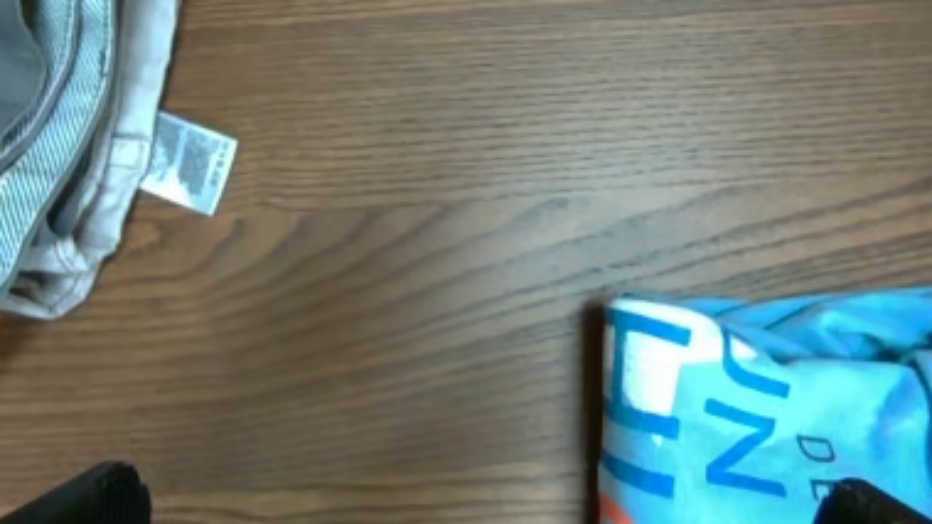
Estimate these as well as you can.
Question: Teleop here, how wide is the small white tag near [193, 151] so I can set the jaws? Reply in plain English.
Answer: Approximately 3.5 cm.

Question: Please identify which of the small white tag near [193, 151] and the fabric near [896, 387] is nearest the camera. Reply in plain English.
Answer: Closer: the fabric

